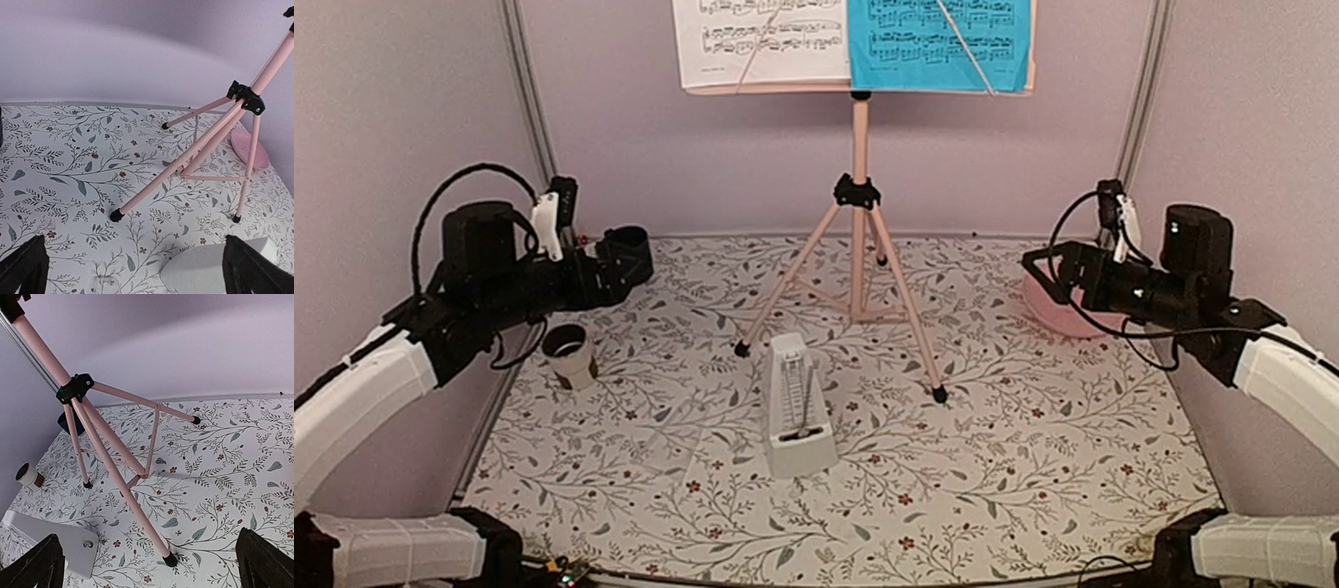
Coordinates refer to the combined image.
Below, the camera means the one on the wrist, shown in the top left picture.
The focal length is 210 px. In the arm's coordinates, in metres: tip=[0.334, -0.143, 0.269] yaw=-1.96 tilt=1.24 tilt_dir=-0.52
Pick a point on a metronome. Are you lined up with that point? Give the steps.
Metronome: at (197, 275)
Spot straight below the gripper: (73, 285)
Gap right in the picture ≈ 0.166 m
Gap up in the picture ≈ 0.013 m
Picture right, in the arm's axes = (cos(yaw), sin(yaw)) = (cos(-1.96), sin(-1.96)) = (-0.379, -0.925)
Picture up, in the arm's axes = (-sin(yaw), cos(yaw)) = (0.925, -0.379)
Move = gap right × picture right + gap up × picture up = 0.166 × (-0.379, -0.925) + 0.013 × (0.925, -0.379) = (-0.051, -0.158) m
New position = tip + move = (0.334, -0.143) + (-0.051, -0.158) = (0.283, -0.301) m
Distance to move = √((-0.051)² + (-0.158)²) = 0.166 m
Lined up (within 0.02 m)? 0.166 ≥ 0.02, so no
